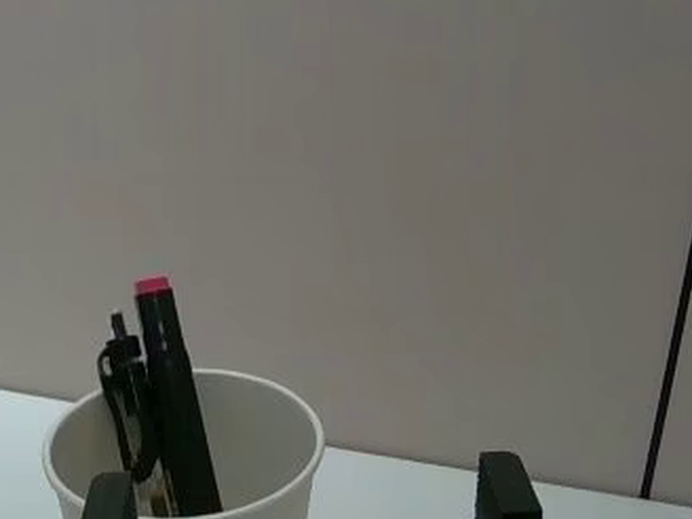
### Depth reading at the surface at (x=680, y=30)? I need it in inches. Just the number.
13.5

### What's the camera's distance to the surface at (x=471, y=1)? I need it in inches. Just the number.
14.0

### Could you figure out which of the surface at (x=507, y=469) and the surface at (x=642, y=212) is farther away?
surface at (x=642, y=212)

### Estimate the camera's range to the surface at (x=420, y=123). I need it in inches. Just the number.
15.0

